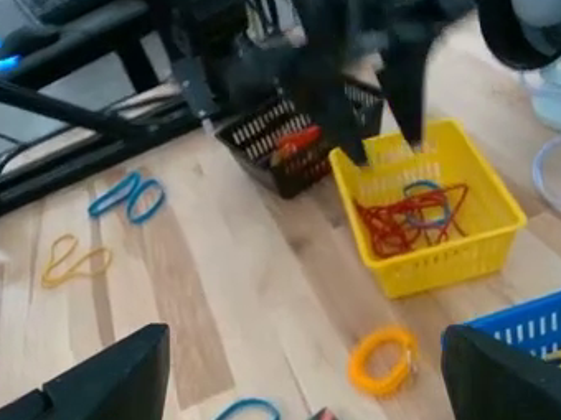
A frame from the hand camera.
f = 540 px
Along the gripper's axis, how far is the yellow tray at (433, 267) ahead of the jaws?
Something like 26.7 centimetres.
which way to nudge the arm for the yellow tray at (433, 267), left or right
My answer: right.
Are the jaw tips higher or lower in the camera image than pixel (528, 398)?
The jaw tips are higher in the camera image.
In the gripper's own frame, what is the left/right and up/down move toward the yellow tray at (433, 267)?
The gripper should go 11.9 centimetres to the right and 9.2 centimetres down.
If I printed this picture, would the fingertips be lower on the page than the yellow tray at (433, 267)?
Yes.
